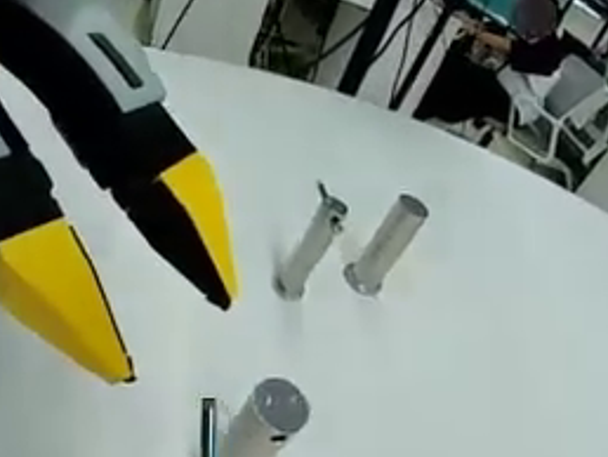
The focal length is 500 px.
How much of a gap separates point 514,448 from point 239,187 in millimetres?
243

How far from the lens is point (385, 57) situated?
205.2 centimetres

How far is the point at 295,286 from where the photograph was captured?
0.885 feet

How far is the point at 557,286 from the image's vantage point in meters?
0.452

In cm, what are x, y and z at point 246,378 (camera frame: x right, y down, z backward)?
(-2.6, 6.9, -22.3)

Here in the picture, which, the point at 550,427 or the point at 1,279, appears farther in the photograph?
the point at 550,427

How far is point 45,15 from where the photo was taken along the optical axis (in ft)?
0.449

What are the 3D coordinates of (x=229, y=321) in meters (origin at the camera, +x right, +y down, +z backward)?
(-0.037, 0.046, -0.244)

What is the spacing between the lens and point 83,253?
0.116 meters

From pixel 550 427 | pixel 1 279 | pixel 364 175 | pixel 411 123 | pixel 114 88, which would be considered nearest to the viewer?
pixel 1 279

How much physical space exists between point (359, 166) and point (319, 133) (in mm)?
49

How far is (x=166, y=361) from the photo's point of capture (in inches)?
8.30

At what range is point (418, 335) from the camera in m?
0.299

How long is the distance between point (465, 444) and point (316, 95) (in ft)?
1.247

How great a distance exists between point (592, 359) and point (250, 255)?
328 millimetres

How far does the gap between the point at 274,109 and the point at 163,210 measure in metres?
0.323

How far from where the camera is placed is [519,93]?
2243 mm

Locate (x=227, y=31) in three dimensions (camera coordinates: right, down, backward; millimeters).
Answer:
(-259, -796, -1884)

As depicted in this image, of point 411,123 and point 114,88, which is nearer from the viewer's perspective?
point 114,88

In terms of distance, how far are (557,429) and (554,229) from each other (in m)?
0.323

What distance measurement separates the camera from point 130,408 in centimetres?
18.6

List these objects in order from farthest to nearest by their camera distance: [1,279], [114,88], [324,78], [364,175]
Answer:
[324,78] > [364,175] > [114,88] > [1,279]

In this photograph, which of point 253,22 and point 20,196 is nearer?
point 20,196
